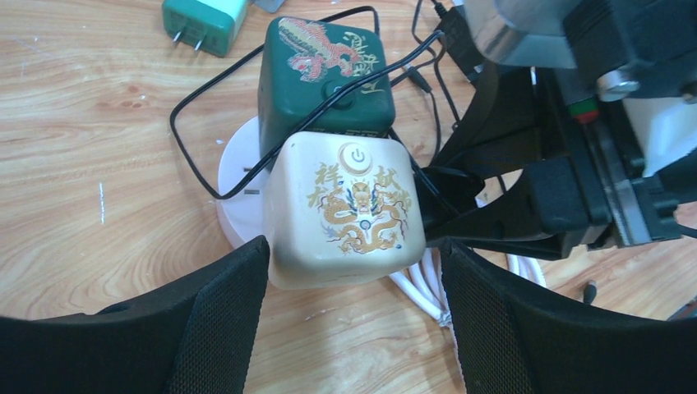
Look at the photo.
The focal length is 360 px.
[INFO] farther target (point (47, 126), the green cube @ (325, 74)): point (47, 126)
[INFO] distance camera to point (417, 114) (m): 0.289
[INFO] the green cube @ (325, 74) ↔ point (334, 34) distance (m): 0.025
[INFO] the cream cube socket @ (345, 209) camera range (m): 0.135
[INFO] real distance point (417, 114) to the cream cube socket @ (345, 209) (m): 0.180
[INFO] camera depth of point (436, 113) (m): 0.296
